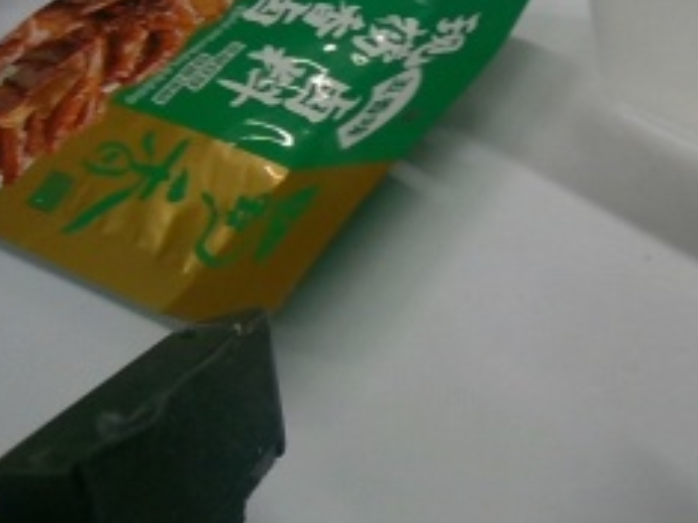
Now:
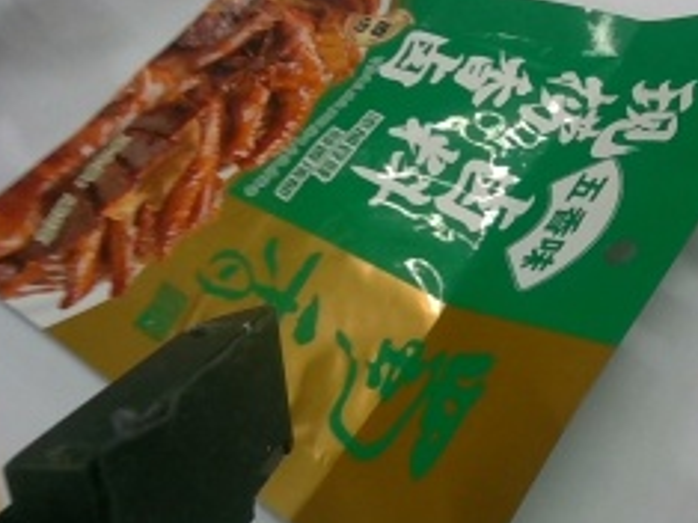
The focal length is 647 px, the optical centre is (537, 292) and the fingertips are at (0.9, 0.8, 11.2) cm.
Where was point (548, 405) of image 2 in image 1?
[350, 205]
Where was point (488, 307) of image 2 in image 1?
[319, 164]
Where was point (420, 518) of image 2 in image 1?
[258, 288]
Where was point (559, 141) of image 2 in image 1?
[383, 60]
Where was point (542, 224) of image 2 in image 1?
[363, 110]
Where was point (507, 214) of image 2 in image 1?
[339, 110]
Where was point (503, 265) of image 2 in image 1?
[333, 139]
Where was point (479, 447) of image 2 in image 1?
[302, 238]
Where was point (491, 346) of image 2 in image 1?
[316, 184]
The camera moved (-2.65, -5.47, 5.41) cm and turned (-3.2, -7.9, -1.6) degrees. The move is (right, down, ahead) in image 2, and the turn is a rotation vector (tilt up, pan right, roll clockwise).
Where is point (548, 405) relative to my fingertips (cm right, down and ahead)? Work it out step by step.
Same point in image 1: (350, 205)
Lens distortion: small
Corrected for the turn = (350, 205) rotated by (3.2, 7.9, 1.6) degrees = (445, 167)
Disparity in y = 167 - 405 = -238 px
Pixels from centre = 167 - 292 = -125 px
Depth = (focal length · move down - pixels from centre · move ahead) / disparity = (647 · (-5.47) - (-125) · 5.41) / (-238) = (-3539.09 - (-676.25)) / (-238) = -2862.84 / (-238) = 12.0 cm
Right of the camera = (x - centre x) · depth / focal length = (548 - 537) · 12.0 / 647 = 0.2 cm
Down from the camera = (y - centre y) · depth / focal length = (405 - 292) · 12.0 / 647 = 2.1 cm
From the fingertips = (right, down, depth) - fingertips = (0.2, 2.1, 12.0) - (0.9, 0.8, 11.2) = (-0.7, 1.3, 0.8) cm
Is that point where the fingertips would close? maybe
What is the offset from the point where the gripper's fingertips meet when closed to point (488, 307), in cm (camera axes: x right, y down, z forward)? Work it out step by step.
Same point in image 1: (319, 164)
Lens distortion: small
Corrected for the turn = (319, 164) rotated by (3.2, 7.9, 1.6) degrees = (416, 126)
Disparity in y = 126 - 307 = -181 px
Pixels from centre = 126 - 292 = -166 px
Depth = (focal length · move down - pixels from centre · move ahead) / disparity = (647 · (-5.47) - (-166) · 5.41) / (-181) = (-3539.09 - (-898.06)) / (-181) = -2641.03 / (-181) = 14.6 cm
Right of the camera = (x - centre x) · depth / focal length = (488 - 537) · 14.6 / 647 = -1.1 cm
Down from the camera = (y - centre y) · depth / focal length = (307 - 292) · 14.6 / 647 = 0.3 cm
From the fingertips = (right, down, depth) - fingertips = (-1.1, 0.3, 14.6) - (0.9, 0.8, 11.2) = (-2.0, -0.5, 3.4) cm
Is that point where the fingertips would close? no
